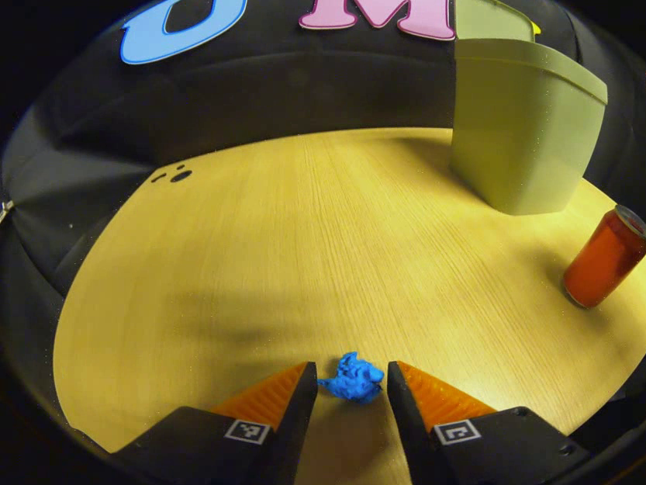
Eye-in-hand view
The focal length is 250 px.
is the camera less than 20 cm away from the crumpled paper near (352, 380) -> Yes
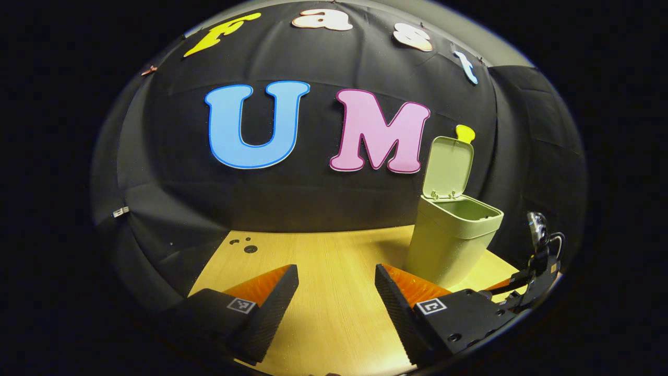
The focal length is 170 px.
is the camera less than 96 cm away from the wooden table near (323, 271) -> Yes
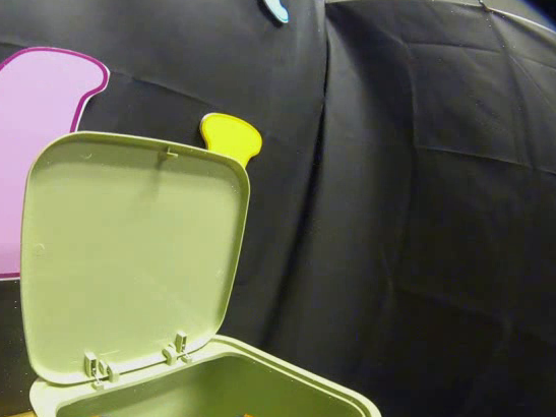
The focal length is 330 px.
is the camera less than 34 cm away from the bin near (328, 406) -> Yes
